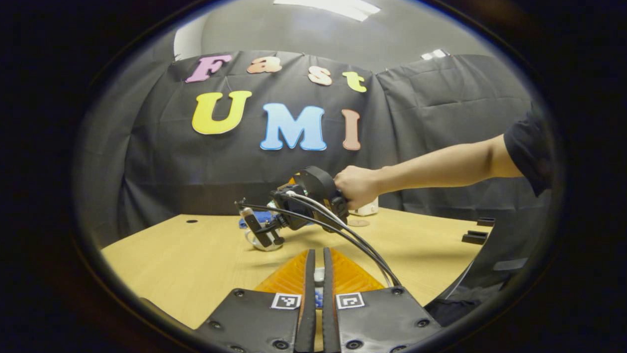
> Measure how far the surface at x=416, y=132 and the small round disc located at x=358, y=222 are from each other. Use cm.
80.9 centimeters
> which one closer to camera, the small round disc located at x=358, y=222 or the surface at x=385, y=99?
the small round disc located at x=358, y=222
> Which is closer to where the photo was taken from, the surface at x=203, y=96 or the surface at x=416, y=132?
the surface at x=203, y=96
> I'd like to know which is nearer the camera: the surface at x=411, y=232 or the surface at x=359, y=228.
the surface at x=411, y=232
